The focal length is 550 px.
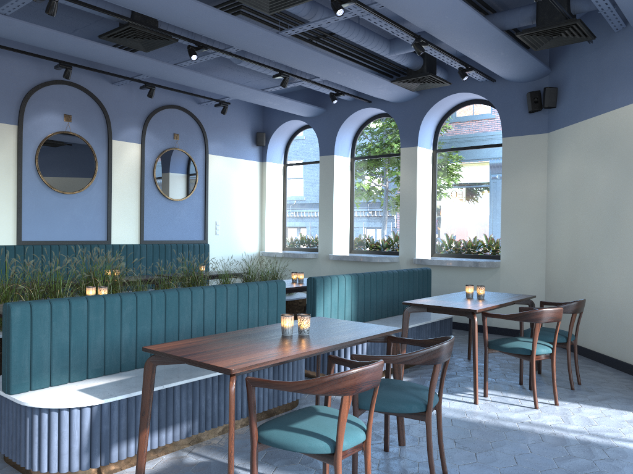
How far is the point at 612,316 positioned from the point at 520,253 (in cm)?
173

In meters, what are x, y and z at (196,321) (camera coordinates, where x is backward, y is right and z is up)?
(-3.94, -0.86, -0.61)

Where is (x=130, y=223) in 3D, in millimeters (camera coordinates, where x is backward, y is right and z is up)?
(-8253, -2806, 209)

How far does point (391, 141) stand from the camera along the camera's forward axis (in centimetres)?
914

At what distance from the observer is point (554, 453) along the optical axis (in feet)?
11.2

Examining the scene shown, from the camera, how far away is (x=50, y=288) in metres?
5.35

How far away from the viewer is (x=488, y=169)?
8078mm

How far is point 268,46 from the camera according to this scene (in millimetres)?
5997

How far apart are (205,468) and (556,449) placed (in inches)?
86.1

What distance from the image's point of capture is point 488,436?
370cm

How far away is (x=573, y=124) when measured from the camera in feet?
21.2

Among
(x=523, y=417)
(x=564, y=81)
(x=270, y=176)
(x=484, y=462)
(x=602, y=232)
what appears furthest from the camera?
(x=270, y=176)

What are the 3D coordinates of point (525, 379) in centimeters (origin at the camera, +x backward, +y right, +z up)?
(-517, 197, -134)

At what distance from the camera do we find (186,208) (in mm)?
9042

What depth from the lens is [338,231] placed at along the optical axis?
9406mm

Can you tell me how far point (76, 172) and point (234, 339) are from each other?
555cm

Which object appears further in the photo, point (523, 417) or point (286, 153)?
point (286, 153)

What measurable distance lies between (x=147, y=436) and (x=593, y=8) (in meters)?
5.45

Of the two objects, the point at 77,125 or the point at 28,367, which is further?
the point at 77,125

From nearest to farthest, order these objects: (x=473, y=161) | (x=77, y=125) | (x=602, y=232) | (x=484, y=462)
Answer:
(x=484, y=462) → (x=602, y=232) → (x=77, y=125) → (x=473, y=161)

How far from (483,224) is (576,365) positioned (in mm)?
3392

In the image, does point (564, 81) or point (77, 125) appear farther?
point (77, 125)

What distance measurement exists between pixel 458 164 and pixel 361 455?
5.90 meters
